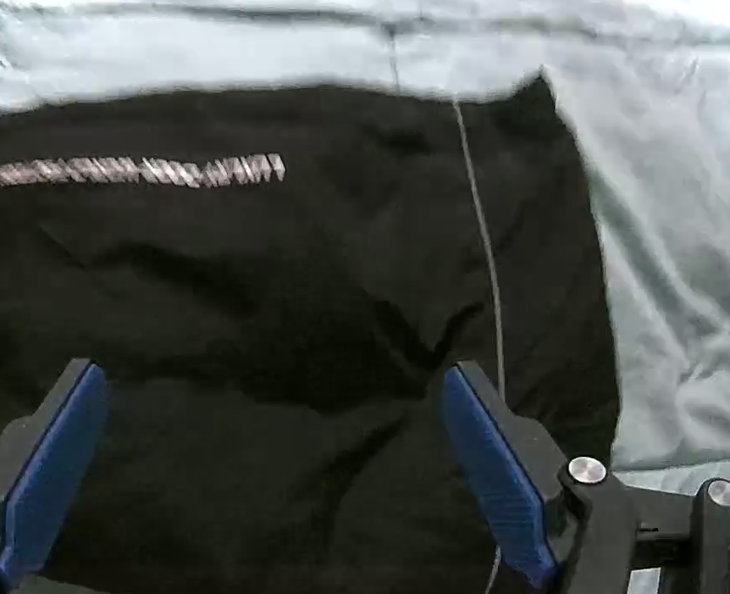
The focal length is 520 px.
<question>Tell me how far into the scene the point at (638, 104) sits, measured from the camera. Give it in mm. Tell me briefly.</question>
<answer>The camera sees the point at (638, 104) at a depth of 369mm.</answer>
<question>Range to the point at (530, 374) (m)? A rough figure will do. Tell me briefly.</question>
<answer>Along the camera's viewing axis, the point at (530, 374) is 0.29m out.</answer>
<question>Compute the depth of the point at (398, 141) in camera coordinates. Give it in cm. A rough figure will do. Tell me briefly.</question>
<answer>The point at (398, 141) is at a depth of 29cm.</answer>
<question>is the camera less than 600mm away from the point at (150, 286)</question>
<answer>yep</answer>
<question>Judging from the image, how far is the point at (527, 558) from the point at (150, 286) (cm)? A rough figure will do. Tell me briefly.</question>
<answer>Straight-line distance, the point at (527, 558) to the point at (150, 286): 23cm.</answer>
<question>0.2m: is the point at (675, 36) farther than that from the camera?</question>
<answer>yep</answer>
